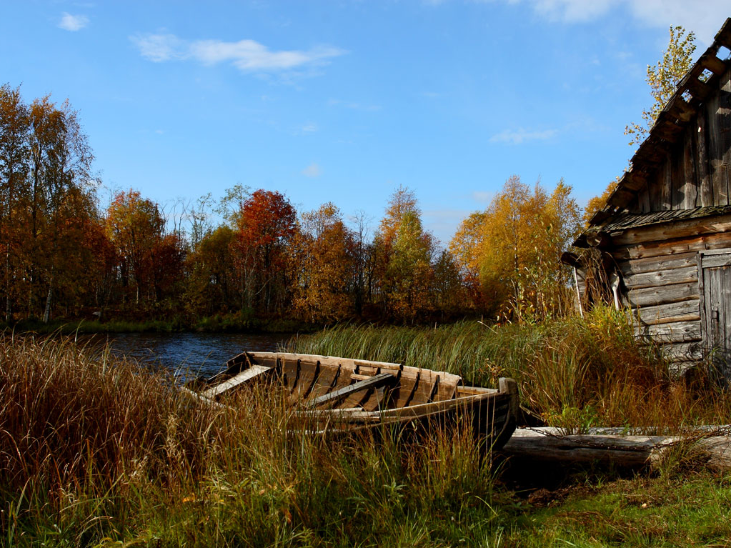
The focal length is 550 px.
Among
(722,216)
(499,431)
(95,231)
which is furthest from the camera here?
(95,231)

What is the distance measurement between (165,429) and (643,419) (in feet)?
16.2

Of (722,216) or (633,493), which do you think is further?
(722,216)

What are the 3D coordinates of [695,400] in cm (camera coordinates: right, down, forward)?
(425, 163, 698)

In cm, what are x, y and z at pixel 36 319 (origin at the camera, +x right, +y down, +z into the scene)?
(-1494, 205, 2501)

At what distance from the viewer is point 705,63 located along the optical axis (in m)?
8.63

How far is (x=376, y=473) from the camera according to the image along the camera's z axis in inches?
159

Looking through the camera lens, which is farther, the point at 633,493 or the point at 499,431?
the point at 499,431

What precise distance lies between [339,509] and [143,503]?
4.13 ft

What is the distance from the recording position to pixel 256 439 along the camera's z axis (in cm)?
400

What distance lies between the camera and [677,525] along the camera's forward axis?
3.61 m

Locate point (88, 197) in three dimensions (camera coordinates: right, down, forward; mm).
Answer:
(-13862, -3822, 27486)

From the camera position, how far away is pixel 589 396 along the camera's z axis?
687cm

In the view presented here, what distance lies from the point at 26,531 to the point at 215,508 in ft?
3.93

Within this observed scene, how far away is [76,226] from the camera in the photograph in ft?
85.6

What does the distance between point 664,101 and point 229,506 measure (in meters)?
18.9

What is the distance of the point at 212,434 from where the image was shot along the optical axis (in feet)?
15.1

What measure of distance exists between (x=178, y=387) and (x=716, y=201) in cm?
849

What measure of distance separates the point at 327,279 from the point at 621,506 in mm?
28833

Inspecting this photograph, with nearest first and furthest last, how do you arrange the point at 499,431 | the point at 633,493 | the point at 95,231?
the point at 633,493
the point at 499,431
the point at 95,231

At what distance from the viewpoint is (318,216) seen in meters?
35.6

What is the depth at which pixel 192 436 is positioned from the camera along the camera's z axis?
176 inches

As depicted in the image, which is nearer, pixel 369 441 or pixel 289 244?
pixel 369 441
